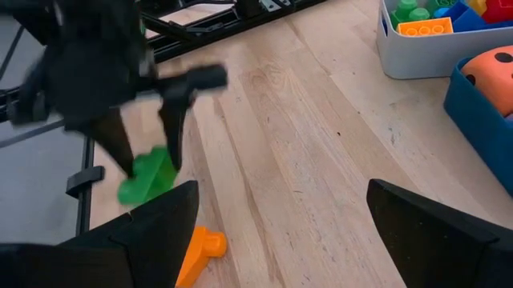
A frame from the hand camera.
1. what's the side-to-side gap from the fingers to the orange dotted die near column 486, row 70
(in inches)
9.6 inches right
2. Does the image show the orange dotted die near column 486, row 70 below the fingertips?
No
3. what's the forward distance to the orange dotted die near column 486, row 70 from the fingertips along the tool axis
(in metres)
Approximately 0.200 metres
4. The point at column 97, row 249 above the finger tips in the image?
No
